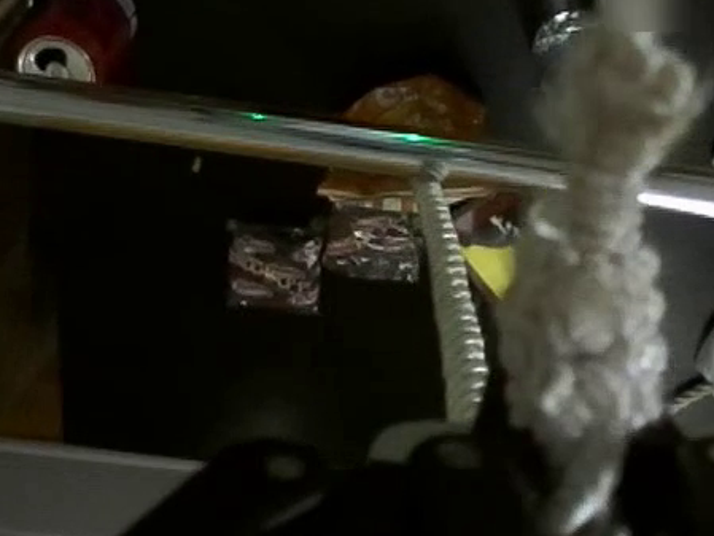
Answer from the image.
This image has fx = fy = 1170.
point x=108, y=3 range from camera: 849mm
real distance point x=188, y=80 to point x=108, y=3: 101mm
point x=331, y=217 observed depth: 985mm
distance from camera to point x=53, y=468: 1781mm
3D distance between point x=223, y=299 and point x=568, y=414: 990mm
